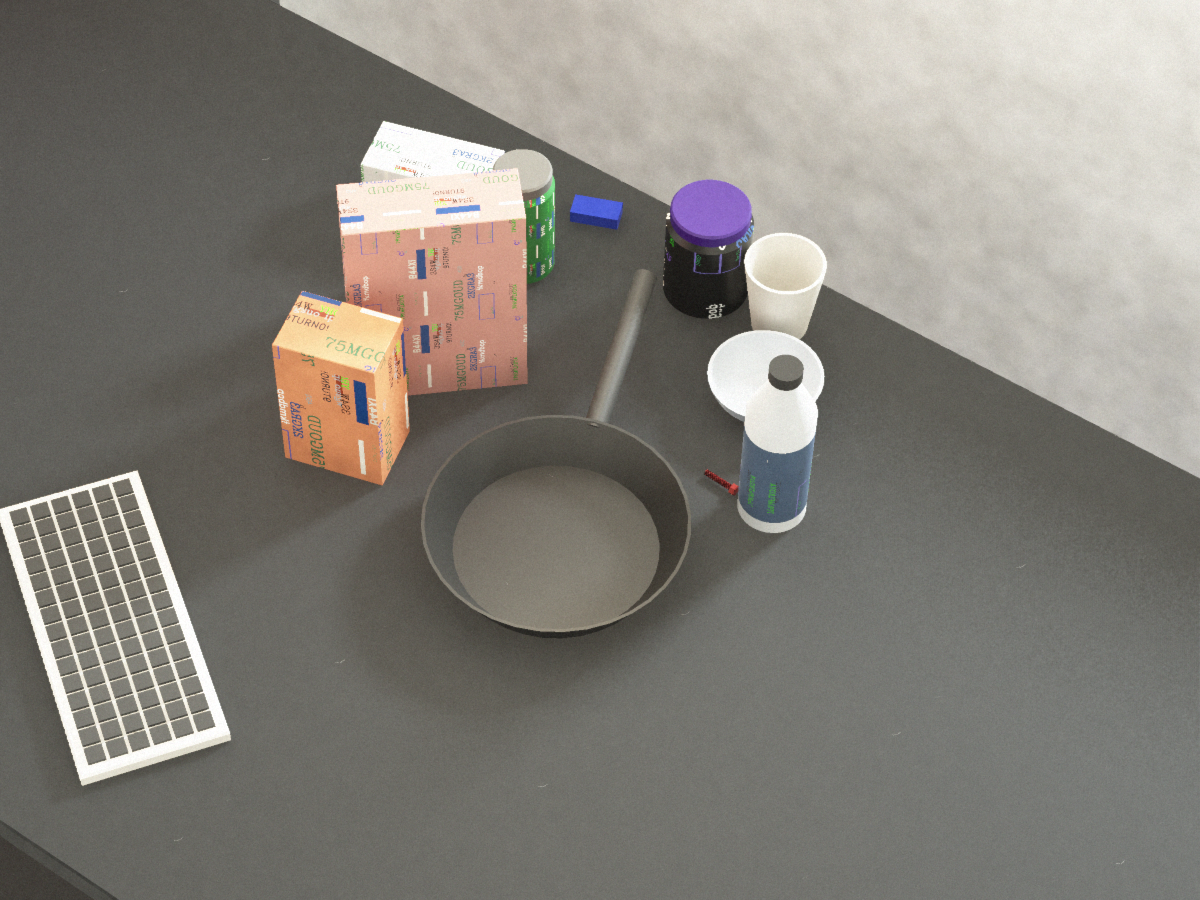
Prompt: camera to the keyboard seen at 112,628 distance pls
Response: Looks like 242 centimeters.

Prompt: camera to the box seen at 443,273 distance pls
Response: Looks like 248 centimeters.

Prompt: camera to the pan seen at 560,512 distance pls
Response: Looks like 252 centimeters.

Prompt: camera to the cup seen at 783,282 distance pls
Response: Looks like 266 centimeters.

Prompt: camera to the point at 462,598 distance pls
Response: Looks like 241 centimeters.

